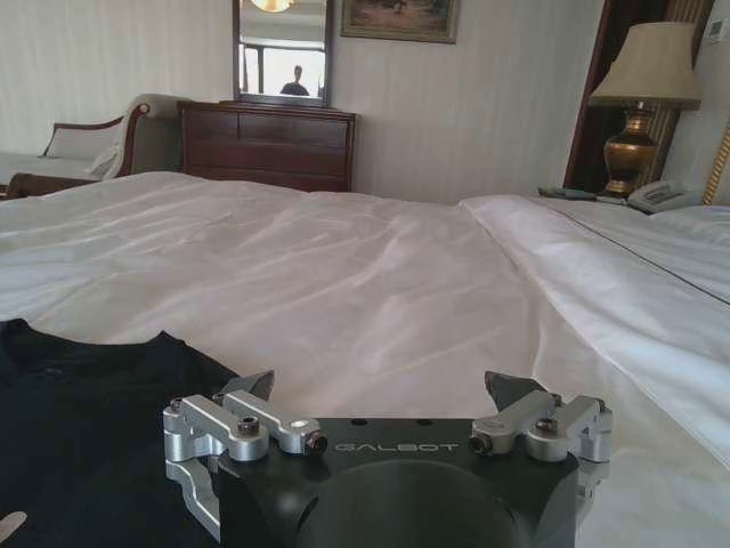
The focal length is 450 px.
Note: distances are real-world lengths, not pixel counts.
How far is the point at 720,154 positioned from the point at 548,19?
1.769m

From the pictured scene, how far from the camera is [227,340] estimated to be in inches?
20.06

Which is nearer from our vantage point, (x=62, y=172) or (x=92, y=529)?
(x=92, y=529)

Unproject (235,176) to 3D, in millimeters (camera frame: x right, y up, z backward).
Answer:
(-833, 679, -3001)

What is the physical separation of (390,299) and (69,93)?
12.464ft

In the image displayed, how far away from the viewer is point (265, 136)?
2.906 m

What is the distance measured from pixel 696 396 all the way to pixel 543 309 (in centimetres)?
28.0

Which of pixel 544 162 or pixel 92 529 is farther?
pixel 544 162

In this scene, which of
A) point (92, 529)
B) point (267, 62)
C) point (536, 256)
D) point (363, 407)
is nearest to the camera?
point (92, 529)

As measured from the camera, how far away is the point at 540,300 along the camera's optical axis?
28.98 inches

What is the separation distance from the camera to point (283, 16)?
3.066 metres

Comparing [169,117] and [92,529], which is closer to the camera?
[92,529]

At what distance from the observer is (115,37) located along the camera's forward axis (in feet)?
10.531

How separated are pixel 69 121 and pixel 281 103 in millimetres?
1692

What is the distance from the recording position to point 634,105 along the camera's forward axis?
1.957 m

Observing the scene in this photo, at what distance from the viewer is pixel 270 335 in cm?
53.1

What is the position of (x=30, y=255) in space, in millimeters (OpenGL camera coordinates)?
(-526, 35, -706)

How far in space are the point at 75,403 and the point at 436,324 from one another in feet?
1.315

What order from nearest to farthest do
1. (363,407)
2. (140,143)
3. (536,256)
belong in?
(363,407), (536,256), (140,143)

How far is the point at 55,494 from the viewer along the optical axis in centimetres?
30.1

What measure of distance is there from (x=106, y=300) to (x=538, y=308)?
61.9 cm

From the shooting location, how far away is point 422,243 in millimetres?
921

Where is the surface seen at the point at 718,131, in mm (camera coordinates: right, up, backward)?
(1458, 592, -1797)
